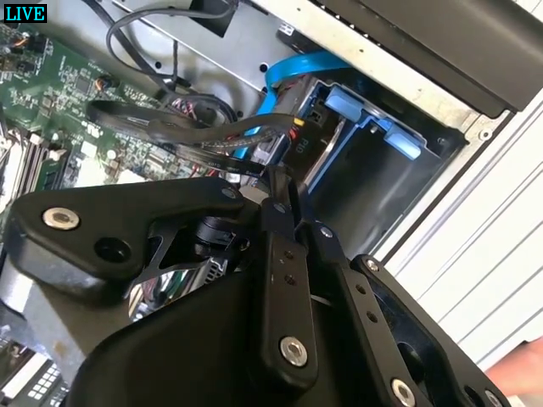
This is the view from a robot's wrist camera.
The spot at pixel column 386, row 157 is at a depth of 0.219 m.
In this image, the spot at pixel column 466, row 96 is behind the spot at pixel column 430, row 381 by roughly 0.046 m.
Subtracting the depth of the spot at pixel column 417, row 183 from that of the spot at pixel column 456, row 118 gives -0.026 m.
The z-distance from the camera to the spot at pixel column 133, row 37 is 0.286 m.
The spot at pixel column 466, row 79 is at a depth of 0.130 m.
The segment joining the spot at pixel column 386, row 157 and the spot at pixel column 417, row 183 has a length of 0.059 m.
